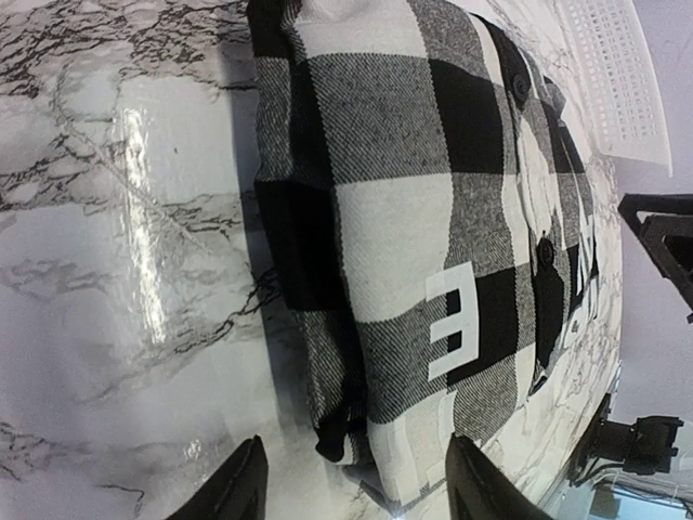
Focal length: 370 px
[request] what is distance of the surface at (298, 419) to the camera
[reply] 5.1 inches
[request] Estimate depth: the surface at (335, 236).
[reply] 3.7 inches
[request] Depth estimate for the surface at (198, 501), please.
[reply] 2.4 inches
